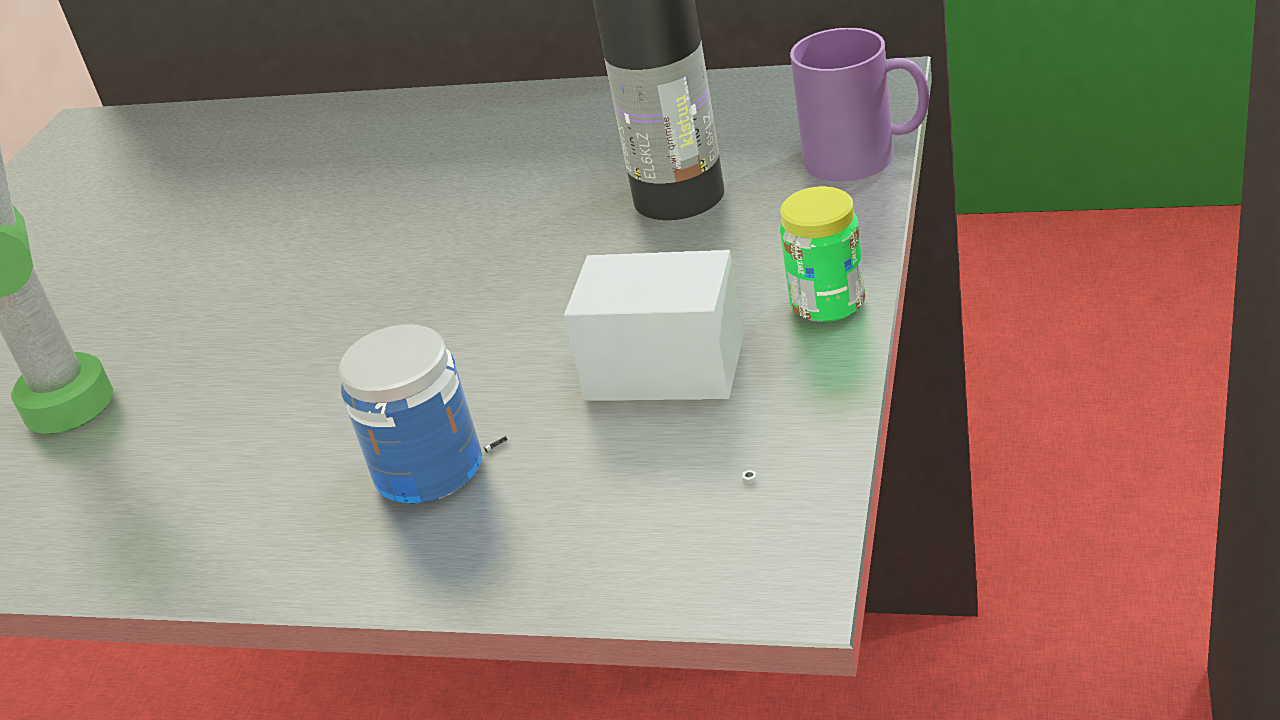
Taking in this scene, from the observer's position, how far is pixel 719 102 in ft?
5.226

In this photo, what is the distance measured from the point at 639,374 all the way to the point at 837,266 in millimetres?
181

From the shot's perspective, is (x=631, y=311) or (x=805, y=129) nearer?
(x=631, y=311)

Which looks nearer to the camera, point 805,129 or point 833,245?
point 833,245

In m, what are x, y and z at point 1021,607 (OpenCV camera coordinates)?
(0.554, 0.359, 2.212)

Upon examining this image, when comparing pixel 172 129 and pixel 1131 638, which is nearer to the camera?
pixel 172 129

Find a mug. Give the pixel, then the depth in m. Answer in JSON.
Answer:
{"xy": [848, 103], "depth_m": 1.374}

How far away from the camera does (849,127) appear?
138.8 cm

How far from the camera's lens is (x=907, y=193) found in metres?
1.387

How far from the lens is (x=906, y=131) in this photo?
1423 mm

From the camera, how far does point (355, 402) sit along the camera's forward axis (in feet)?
3.623

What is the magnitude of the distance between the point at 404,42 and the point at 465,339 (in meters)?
0.634

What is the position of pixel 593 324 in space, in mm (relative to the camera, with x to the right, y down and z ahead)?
(-36, -27, 1169)

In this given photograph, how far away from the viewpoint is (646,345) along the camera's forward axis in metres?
1.172

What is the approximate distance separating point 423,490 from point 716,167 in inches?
17.95

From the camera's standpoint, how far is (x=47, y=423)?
1.298m

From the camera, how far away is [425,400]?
3.598 feet

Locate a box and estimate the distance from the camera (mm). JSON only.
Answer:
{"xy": [655, 326], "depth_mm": 1159}

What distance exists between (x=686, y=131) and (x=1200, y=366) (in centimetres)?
152.1
